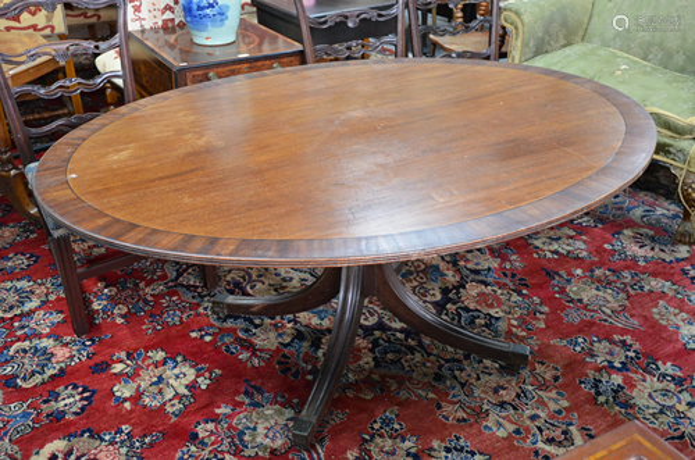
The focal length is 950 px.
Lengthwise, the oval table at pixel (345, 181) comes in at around 1.43 metres.
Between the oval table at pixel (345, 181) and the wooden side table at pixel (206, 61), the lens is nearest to the oval table.
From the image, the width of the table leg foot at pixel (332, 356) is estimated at 0.06 metres.
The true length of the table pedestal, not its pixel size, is 0.89 metres.
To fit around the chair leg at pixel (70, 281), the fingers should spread 0.05 metres.
